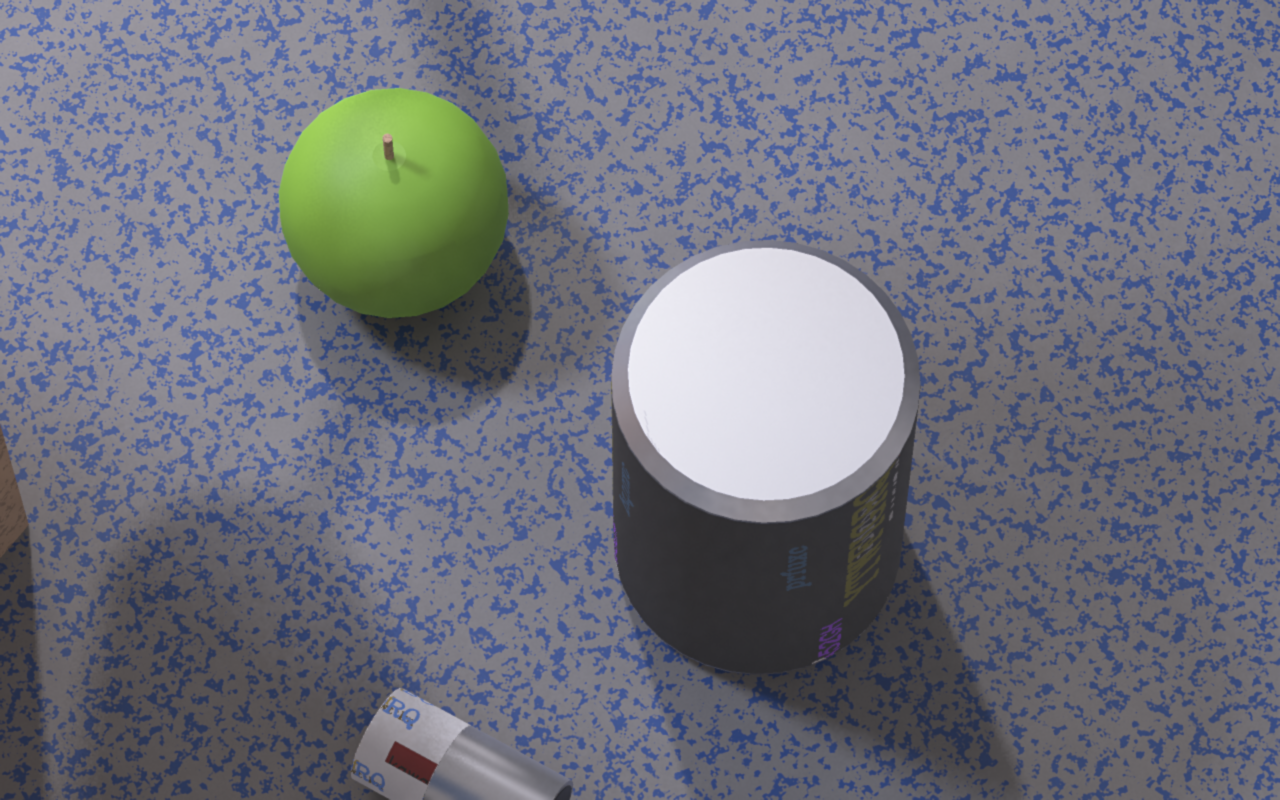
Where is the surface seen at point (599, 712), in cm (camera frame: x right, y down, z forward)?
(-1.0, 8.0, 133.1)

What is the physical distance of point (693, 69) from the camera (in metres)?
1.405

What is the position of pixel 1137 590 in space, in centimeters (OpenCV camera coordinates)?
(12.8, 4.9, 134.5)

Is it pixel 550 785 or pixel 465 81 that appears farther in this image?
pixel 465 81

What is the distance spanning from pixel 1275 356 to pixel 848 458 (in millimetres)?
178

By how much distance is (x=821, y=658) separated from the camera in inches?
52.39

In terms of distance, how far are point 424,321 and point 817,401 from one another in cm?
16.4

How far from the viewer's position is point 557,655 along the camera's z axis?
1338 millimetres

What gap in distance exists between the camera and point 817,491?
123.7 centimetres

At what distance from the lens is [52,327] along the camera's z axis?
137.5 centimetres

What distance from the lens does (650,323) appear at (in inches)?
49.38

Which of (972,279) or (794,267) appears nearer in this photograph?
(794,267)

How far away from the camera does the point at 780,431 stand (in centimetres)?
124.3

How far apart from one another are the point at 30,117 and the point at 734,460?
26.1cm

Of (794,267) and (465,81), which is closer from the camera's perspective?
(794,267)

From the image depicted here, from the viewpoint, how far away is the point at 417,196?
4.367 feet

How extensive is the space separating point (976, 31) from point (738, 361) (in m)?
0.195

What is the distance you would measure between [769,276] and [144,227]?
20.7 cm

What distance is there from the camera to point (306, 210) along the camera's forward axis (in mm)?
1338

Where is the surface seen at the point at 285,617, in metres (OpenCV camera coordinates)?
(-0.091, 0.056, 1.342)

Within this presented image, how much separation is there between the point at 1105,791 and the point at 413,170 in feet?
0.774
